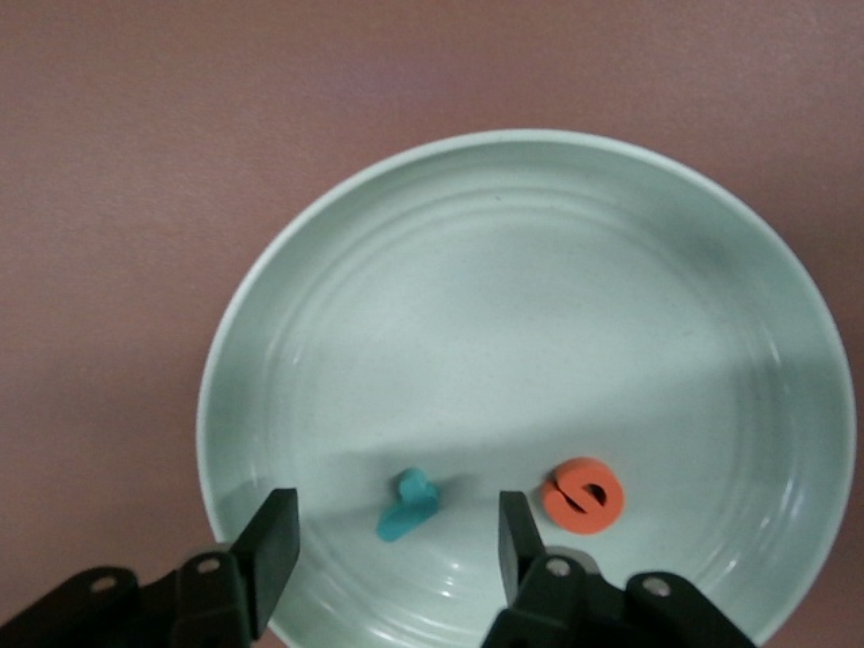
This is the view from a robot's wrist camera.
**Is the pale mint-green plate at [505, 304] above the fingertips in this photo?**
yes

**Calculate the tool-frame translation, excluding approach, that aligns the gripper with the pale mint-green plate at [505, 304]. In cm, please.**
right 3.4 cm; up 6.6 cm

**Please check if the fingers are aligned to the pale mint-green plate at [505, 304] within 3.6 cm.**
no

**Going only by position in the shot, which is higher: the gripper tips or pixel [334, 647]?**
the gripper tips

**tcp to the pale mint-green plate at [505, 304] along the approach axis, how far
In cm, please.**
1.5 cm

